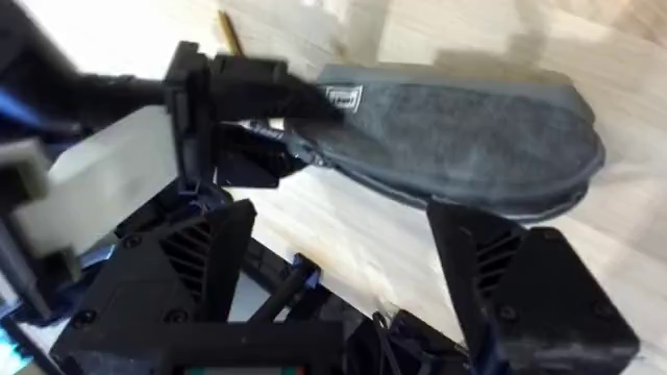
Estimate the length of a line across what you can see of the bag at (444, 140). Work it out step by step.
Actual size ≈ 20.6 cm
Edge pixels: (290, 122), (603, 160)
Apparent size = √((603 − 290)² + (160 − 122)²) = 315 px
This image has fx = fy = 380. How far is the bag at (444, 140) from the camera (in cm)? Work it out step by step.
Depth = focal length × actual size ÷ apparent size = 380 × 20.6 ÷ 315 = 24.9 cm
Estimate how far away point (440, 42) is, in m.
0.29
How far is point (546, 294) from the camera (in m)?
0.11
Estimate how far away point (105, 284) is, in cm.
11.9
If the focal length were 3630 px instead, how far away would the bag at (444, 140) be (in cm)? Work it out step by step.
Depth = focal length × actual size ÷ apparent size = 3630 × 20.6 ÷ 315 = 237.4 cm
